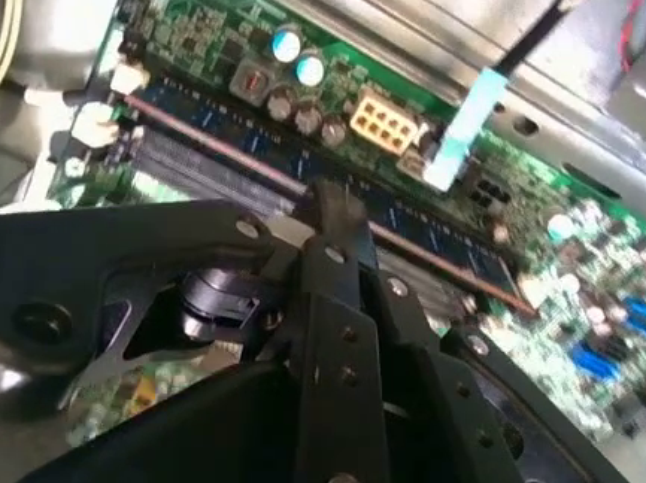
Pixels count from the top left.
Input: The spot at pixel column 75, row 73 vs the spot at pixel column 21, row 419, which is nearer the lens?
Output: The spot at pixel column 21, row 419.
Input: Work out how far the spot at pixel column 91, row 452 is from the spot at pixel column 52, row 267.
Output: 2.6 cm.
Input: Depth of the spot at pixel column 108, row 263 from the viewer?
Output: 8.3 cm.
Input: Which one's nearer, the spot at pixel column 275, row 477 or the spot at pixel column 639, row 257?
Output: The spot at pixel column 275, row 477.
Input: How far is the spot at pixel column 91, row 452 from where the picture was taken?
Output: 6.3 cm.
Input: distance camera the spot at pixel column 52, row 267
Output: 7.7 cm.
